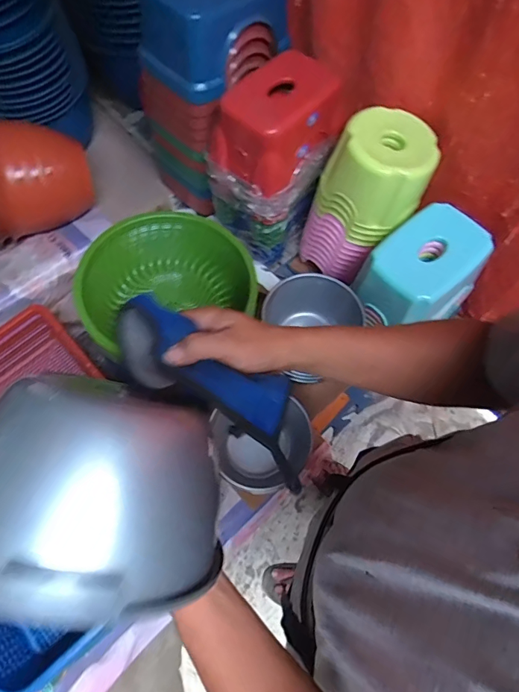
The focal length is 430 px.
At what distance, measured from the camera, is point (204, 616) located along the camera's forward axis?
33.7cm

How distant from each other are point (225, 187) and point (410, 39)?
420mm

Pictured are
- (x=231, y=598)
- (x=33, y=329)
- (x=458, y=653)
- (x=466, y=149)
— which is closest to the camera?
(x=458, y=653)

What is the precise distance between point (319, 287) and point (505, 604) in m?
0.704

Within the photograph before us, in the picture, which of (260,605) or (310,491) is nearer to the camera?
(260,605)

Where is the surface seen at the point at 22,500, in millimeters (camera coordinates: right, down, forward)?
(-132, 86, 238)

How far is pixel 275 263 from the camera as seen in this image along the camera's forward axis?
1070 mm

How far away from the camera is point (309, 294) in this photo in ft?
2.857

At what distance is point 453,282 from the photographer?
0.768 metres

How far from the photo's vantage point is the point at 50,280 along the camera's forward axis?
1025mm

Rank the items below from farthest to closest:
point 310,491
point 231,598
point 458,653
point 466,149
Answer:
point 310,491 > point 466,149 > point 231,598 > point 458,653

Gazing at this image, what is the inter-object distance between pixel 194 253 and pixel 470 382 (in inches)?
24.20

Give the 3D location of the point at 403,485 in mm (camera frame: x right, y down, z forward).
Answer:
(111, 107, 330)

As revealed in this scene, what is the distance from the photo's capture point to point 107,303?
32.25 inches

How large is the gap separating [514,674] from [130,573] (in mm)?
188

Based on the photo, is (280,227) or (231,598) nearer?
(231,598)

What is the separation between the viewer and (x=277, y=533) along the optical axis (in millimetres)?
1214

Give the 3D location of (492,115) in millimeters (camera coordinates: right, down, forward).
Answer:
(390, -386, 715)

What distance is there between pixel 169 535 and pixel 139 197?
3.527 feet

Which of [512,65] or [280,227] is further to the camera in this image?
[280,227]

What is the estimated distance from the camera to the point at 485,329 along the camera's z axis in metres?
0.379

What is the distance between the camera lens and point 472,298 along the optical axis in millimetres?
1012

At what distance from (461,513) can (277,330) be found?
201 mm
